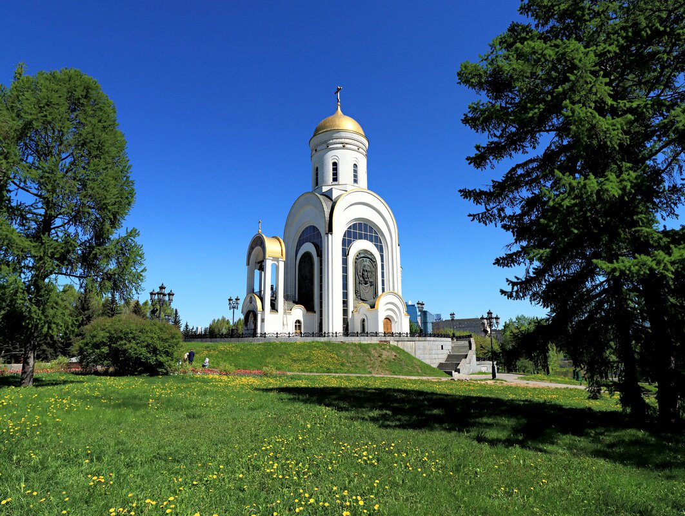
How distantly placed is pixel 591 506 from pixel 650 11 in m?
9.54

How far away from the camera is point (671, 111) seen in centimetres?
771

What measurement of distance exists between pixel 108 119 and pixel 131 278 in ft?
19.4

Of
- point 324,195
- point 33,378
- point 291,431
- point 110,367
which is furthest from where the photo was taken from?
point 324,195

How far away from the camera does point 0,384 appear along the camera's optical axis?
13836 mm

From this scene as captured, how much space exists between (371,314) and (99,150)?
88.4ft

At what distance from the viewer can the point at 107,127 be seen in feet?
50.1

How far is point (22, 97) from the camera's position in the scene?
13234mm

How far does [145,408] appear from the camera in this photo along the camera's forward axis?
992cm

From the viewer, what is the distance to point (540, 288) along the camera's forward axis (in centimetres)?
958

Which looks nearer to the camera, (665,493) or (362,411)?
(665,493)

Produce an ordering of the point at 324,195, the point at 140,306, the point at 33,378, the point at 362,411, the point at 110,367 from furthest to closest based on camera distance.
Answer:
the point at 140,306 > the point at 324,195 > the point at 110,367 > the point at 33,378 > the point at 362,411

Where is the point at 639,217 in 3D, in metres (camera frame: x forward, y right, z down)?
(8.03, 5.78, -0.78)

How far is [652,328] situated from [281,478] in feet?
25.8

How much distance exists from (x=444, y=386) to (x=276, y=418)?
11344 millimetres

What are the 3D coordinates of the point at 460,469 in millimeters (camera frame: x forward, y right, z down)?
(6031, 1721, 3088)

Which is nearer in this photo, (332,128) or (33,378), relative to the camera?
(33,378)

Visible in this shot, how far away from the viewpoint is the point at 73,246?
1366 centimetres

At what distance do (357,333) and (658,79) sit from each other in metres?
29.3

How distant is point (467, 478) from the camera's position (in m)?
5.68

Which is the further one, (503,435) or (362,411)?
(362,411)

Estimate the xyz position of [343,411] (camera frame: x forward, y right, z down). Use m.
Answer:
(10.17, 0.02, 3.79)

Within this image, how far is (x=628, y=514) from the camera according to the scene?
470cm
